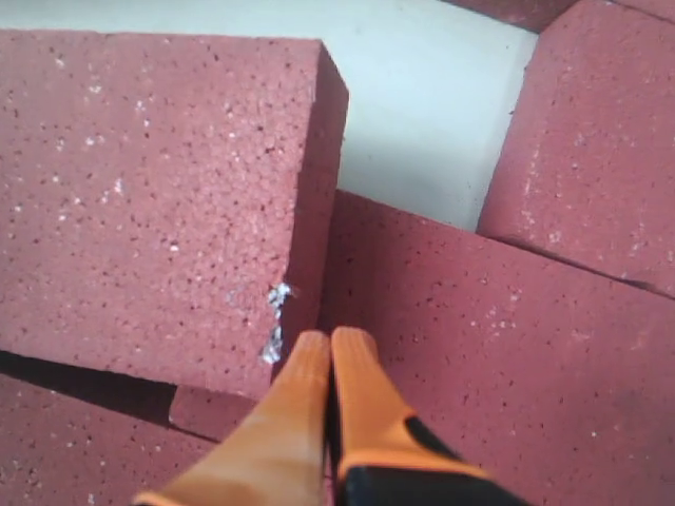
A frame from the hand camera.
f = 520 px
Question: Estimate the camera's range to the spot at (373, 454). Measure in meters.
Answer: 0.071 meters

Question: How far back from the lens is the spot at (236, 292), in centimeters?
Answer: 17.0 centimeters

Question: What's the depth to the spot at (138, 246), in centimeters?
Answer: 17.8 centimeters

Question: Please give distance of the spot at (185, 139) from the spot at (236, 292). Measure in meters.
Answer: 0.056 meters

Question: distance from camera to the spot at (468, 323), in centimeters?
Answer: 22.6 centimeters

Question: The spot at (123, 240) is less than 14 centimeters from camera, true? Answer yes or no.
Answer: no

